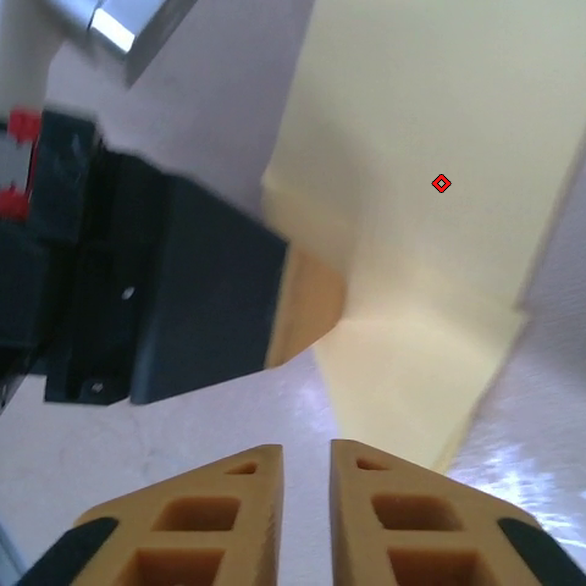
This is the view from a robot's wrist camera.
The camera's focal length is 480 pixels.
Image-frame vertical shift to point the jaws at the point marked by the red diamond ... Up
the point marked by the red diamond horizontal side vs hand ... Right
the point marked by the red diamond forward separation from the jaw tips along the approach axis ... 7.3 cm
